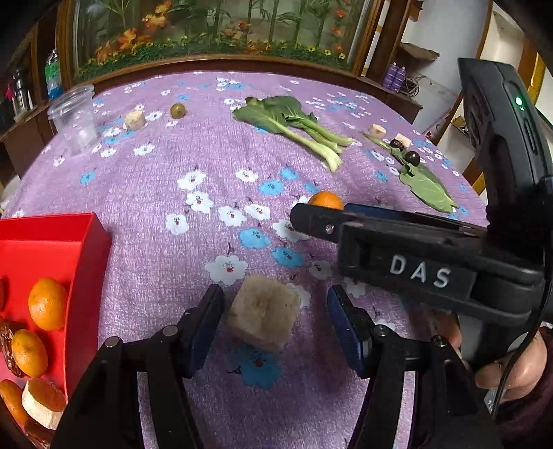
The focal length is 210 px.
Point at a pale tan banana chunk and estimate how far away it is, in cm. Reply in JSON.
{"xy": [263, 316], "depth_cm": 10.3}
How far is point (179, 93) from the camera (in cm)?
31.5
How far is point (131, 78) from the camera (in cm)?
69.5
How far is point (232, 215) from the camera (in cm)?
16.2
